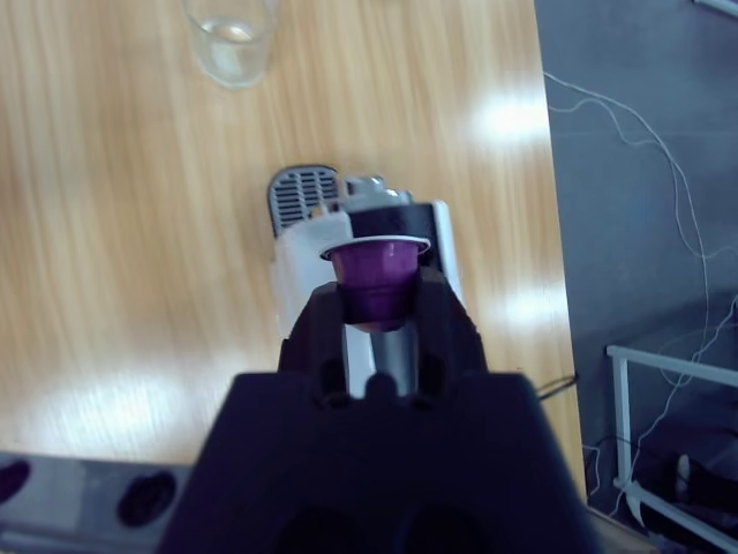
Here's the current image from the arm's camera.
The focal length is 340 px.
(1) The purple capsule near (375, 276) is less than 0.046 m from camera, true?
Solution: no
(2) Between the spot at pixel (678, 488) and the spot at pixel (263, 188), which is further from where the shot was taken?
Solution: spot at pixel (678, 488)
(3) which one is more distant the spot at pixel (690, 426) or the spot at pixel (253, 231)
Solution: spot at pixel (690, 426)
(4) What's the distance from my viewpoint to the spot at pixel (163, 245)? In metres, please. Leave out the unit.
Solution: 0.322
